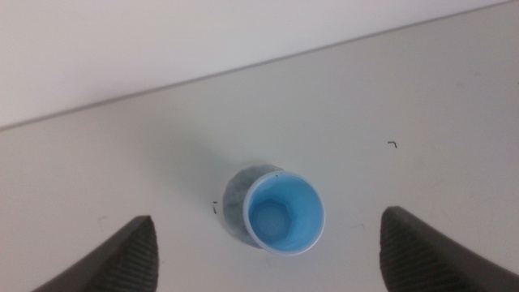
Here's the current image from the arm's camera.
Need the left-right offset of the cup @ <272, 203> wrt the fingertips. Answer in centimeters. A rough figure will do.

Close to 1 centimeter right.

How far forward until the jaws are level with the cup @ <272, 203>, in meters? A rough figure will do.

The cup @ <272, 203> is 0.24 meters ahead.

